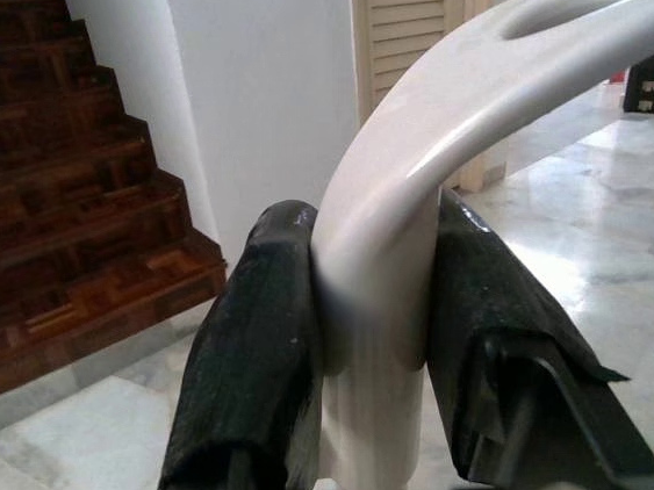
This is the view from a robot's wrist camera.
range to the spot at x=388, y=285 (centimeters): 7
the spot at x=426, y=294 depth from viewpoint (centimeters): 7
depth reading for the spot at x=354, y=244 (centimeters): 6
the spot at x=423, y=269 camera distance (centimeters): 7
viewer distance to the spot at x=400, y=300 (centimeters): 7
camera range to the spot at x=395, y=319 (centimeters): 7
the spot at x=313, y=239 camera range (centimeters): 7
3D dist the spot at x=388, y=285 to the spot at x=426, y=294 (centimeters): 1
